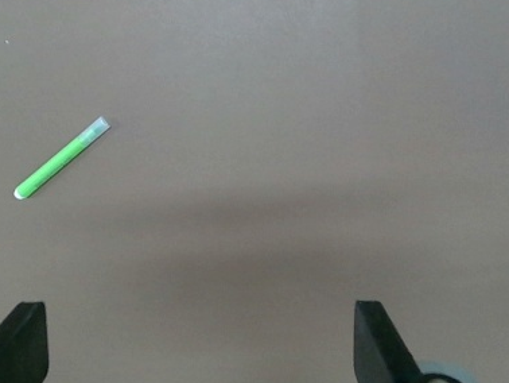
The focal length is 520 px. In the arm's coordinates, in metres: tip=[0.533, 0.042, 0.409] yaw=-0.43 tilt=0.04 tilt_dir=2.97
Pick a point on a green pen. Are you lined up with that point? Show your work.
Green pen: pixel (88, 136)
Spot straight below the gripper: (240, 134)
Gap right in the picture ≈ -0.167 m
Gap up in the picture ≈ 0.000 m
Picture right, in the arm's axes = (cos(yaw), sin(yaw)) = (cos(-0.43), sin(-0.43)) = (0.909, -0.417)
Picture up, in the arm's axes = (-sin(yaw), cos(yaw)) = (0.417, 0.909)
Move = gap right × picture right + gap up × picture up = -0.167 × (0.909, -0.417) + 0.000 × (0.417, 0.909) = (-0.152, 0.070) m
Target = tip + move = (0.533, 0.042) + (-0.152, 0.070) = (0.381, 0.112) m
Distance to move = √((-0.152)² + 0.070²) = 0.167 m
Lined up (within 0.02 m)? 0.167 ≥ 0.02, so no
